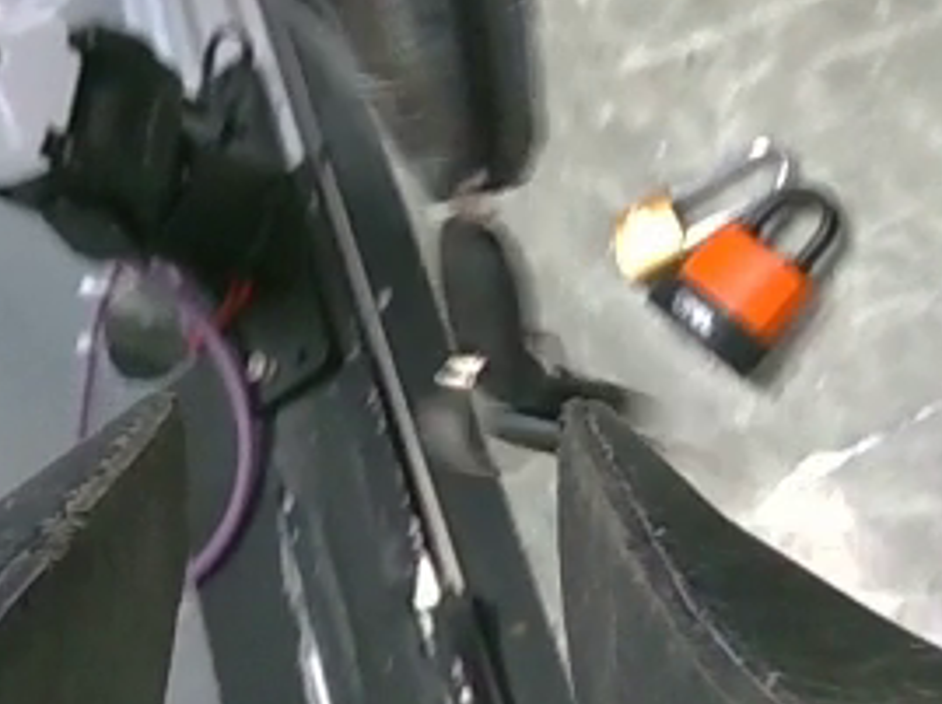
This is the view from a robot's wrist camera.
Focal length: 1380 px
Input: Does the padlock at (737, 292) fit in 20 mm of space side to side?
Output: No.
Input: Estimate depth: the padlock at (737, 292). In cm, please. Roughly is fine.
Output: 49 cm.
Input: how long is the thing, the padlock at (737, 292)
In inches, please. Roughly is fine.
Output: 3 in.
